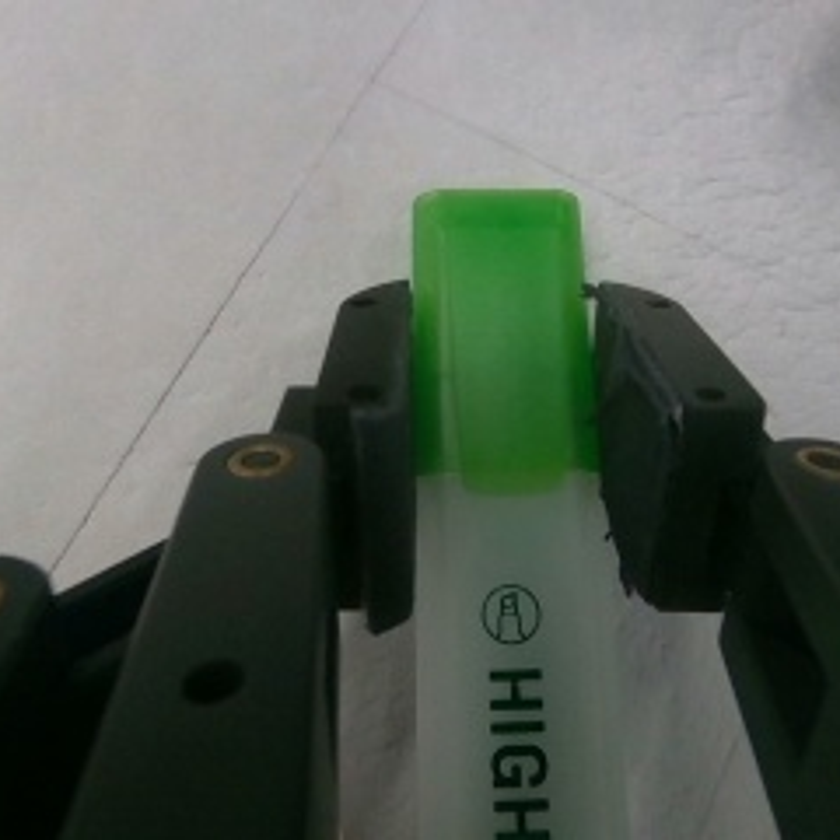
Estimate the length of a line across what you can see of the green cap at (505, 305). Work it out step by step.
Physical size ≈ 3.8 cm
Endpoints: (505, 190), (505, 491)
Apparent size = 491 - 190 = 301 px
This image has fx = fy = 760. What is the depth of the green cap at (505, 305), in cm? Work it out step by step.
Distance = focal length * physical size / apparent size = 760 * 3.8 / 301 = 9.6 cm
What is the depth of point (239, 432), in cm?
11.0
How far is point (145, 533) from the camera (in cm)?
10.6
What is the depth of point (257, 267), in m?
0.115
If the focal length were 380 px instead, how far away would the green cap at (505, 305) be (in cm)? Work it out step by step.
Distance = focal length * physical size / apparent size = 380 * 3.8 / 301 = 4.8 cm
